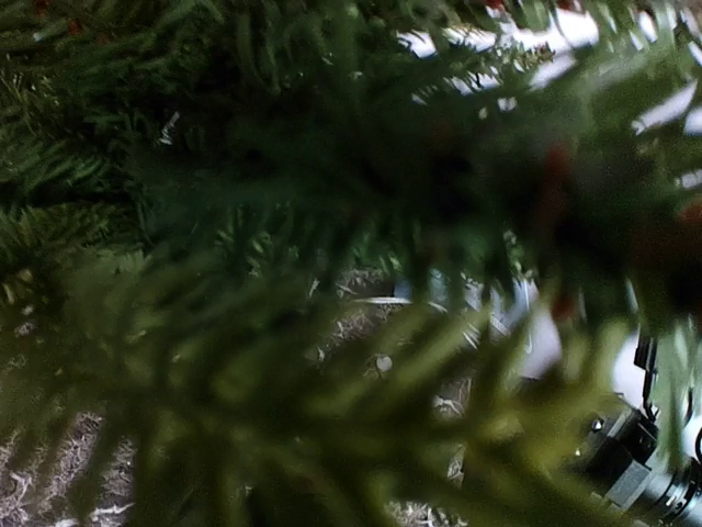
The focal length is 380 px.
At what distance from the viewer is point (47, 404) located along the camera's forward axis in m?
0.182

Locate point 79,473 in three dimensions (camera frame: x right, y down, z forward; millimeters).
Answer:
(-170, 135, 176)

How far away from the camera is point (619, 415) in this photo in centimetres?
16.5

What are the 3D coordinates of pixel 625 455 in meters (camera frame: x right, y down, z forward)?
(0.158, 0.106, 0.149)

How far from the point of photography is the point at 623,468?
0.144 meters

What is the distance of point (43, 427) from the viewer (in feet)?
0.569

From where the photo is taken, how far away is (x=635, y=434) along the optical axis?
155 millimetres

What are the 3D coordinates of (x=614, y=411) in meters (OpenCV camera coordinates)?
(0.159, 0.085, 0.168)

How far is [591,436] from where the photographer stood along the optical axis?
171 mm

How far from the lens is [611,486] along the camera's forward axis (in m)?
0.143

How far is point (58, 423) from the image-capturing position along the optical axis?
0.597 feet

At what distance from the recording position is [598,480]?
0.153 meters
